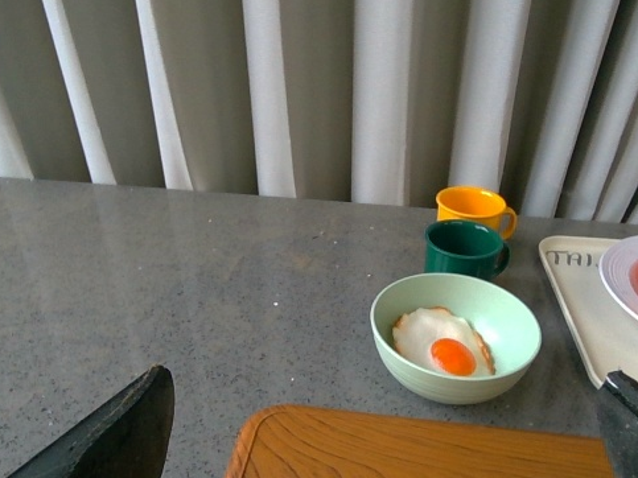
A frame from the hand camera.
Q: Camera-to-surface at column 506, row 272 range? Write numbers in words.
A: Twenty-two inches
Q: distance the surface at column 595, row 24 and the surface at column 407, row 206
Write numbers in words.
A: Eleven inches
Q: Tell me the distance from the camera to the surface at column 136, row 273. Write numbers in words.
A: Twenty-two inches
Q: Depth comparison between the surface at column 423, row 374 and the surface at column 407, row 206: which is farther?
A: The surface at column 407, row 206
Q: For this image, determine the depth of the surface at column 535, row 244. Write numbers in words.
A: Twenty-four inches
